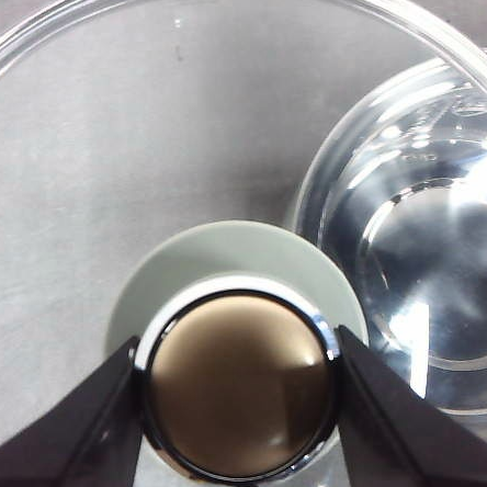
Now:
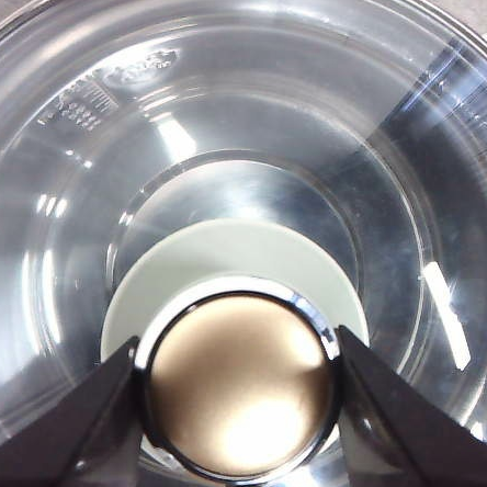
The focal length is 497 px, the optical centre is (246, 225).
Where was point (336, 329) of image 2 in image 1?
moved
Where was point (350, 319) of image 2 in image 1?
moved
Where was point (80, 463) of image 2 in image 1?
on the gripper
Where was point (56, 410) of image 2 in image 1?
on the gripper
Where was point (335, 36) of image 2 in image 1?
out of view
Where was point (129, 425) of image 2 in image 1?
on the gripper
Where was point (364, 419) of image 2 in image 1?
on the gripper
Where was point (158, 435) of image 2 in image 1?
on the gripper
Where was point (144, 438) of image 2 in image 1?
on the gripper
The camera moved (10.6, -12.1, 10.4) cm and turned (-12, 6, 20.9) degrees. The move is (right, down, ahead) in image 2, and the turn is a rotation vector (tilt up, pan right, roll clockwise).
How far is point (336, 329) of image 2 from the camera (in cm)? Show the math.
In image 1: it moved, so can't triangulate
Depth by eye ≈ 12.3 cm
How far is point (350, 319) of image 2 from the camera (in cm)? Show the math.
In image 1: it moved, so can't triangulate
Depth by eye ≈ 13.3 cm
